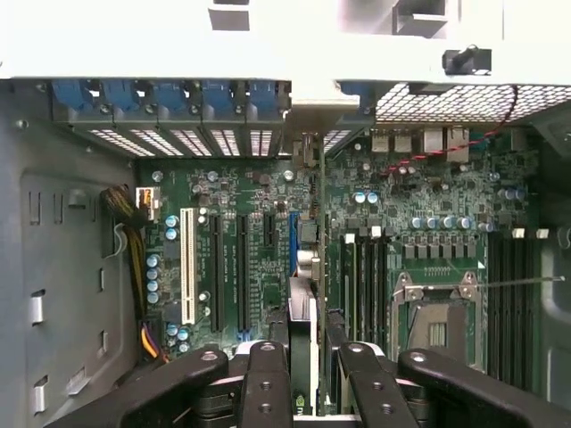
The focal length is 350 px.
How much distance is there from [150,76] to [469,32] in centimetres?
30.2

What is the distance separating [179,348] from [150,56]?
21.6 cm

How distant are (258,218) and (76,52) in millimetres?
172

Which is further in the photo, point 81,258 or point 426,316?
point 426,316

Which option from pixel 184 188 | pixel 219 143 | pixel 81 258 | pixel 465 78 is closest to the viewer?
pixel 465 78

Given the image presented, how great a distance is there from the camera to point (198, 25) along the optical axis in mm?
288

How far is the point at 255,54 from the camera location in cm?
12.4

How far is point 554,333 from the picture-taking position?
0.926 feet

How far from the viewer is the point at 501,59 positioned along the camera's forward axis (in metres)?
0.132

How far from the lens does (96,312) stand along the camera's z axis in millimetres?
204

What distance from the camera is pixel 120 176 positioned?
238mm

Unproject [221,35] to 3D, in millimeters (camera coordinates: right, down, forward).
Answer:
(-22, -64, 122)

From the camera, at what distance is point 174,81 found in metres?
0.146

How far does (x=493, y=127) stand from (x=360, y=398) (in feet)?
0.828

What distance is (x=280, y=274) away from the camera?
0.275m

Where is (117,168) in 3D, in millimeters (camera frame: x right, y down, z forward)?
(-112, -33, 233)

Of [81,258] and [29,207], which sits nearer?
[29,207]

